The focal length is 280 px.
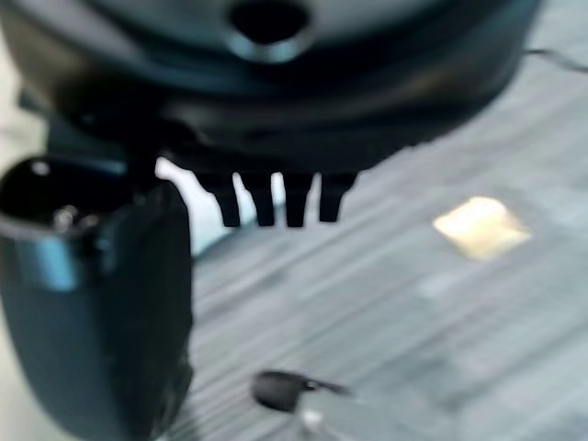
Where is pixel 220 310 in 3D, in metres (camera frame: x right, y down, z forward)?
(-0.175, 0.193, 0.660)

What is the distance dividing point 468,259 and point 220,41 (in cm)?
67.8

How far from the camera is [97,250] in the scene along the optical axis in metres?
0.067

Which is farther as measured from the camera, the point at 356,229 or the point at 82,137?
the point at 356,229

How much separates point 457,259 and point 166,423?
2.094ft

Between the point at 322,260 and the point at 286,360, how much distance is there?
0.760ft

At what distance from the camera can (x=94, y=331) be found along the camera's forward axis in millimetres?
70

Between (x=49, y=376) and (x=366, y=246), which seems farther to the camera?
(x=366, y=246)

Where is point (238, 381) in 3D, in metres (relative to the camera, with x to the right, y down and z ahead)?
(-0.114, 0.318, 0.578)

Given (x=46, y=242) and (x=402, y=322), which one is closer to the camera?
(x=46, y=242)

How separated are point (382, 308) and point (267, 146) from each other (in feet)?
1.904

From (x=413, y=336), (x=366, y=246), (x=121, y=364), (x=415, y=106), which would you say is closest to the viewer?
(x=415, y=106)

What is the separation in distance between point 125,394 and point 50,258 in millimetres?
45

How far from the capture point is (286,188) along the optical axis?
4.62 inches

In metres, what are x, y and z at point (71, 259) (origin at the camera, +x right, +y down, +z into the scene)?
(-0.052, 0.007, 0.064)

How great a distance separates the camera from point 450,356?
0.521 metres

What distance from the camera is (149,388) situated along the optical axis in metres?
0.086

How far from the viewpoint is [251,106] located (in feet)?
0.174

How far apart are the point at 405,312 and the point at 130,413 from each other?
574mm

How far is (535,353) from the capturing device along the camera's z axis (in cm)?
49.7

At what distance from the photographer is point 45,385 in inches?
2.98

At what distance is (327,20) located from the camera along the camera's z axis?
0.044 metres

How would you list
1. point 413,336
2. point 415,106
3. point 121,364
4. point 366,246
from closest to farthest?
point 415,106 → point 121,364 → point 413,336 → point 366,246
